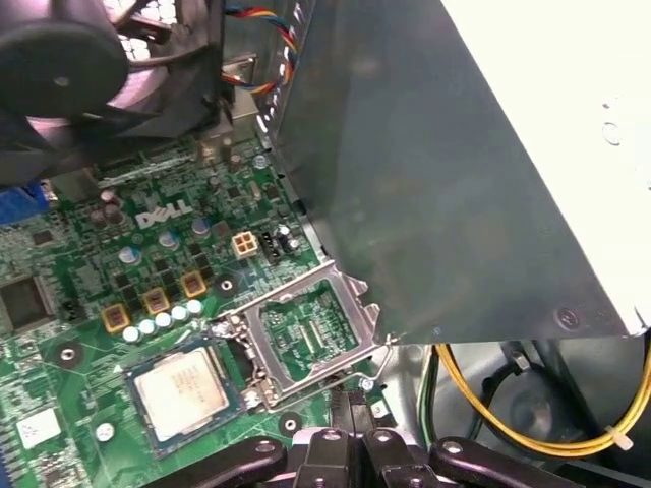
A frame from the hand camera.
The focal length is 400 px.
Compute the depth of the motherboard @ (93, 337) in camera coordinates.
Answer: 18.2 cm.
ok so the spot at (184, 371) and the spot at (463, 74), which one is further away from the camera in this shot
Answer: The spot at (184, 371).
Which one's nearer, the cpu @ (181, 390) or the spot at (504, 112)?
Answer: The spot at (504, 112).
